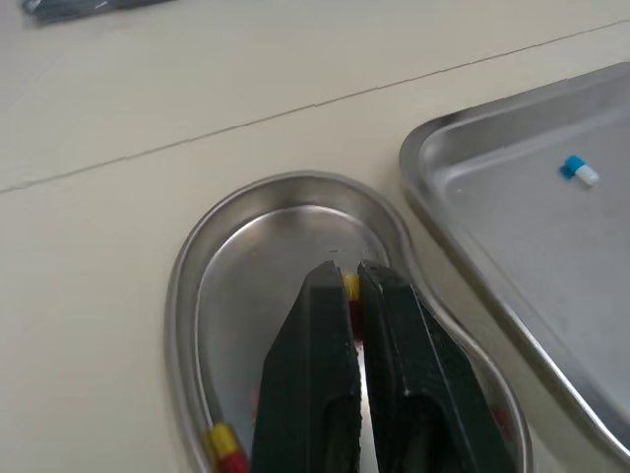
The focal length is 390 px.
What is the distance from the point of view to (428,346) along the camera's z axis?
0.215 feet

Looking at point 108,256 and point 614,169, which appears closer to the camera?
point 108,256

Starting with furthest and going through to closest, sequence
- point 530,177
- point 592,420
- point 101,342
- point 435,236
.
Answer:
point 530,177 > point 435,236 > point 101,342 > point 592,420

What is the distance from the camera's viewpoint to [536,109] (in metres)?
0.249

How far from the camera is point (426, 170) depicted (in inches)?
8.70

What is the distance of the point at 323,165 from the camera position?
0.242 metres

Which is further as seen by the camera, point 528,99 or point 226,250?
point 528,99

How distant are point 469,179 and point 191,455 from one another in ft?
0.662

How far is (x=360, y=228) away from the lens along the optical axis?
0.205m

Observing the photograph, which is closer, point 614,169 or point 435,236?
point 435,236

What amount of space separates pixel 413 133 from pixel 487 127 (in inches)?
2.12

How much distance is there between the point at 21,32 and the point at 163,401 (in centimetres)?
38.2

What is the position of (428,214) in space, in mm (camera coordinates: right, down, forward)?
(55, -10, 191)

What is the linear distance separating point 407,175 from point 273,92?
14.3 cm

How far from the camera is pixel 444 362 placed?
0.208ft

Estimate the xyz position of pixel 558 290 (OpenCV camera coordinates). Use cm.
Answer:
(11.8, 2.7, 18.9)

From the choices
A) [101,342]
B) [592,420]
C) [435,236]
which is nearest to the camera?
[592,420]

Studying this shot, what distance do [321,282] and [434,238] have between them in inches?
5.23

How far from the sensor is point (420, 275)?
0.173 meters

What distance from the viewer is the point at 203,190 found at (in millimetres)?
231

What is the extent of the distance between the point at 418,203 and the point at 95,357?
162 mm

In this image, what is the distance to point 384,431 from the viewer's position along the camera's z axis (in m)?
0.067

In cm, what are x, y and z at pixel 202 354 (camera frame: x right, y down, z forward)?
(-4.8, 5.0, 16.4)
